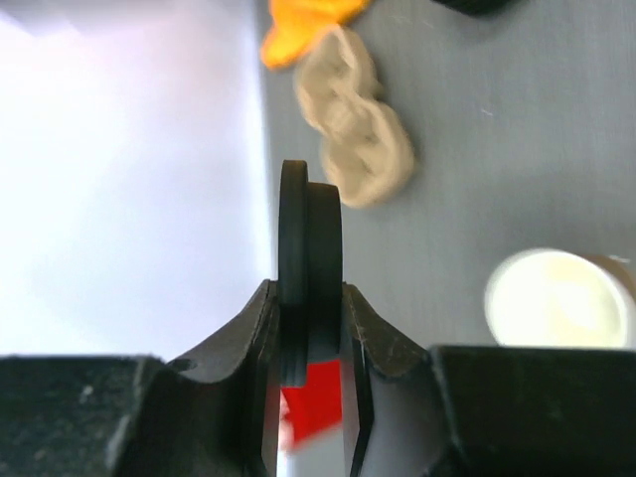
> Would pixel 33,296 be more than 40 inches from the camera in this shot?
No.
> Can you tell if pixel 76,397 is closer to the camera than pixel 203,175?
Yes.
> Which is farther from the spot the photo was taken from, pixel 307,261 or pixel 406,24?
pixel 406,24
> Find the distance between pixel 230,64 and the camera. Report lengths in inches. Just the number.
27.7
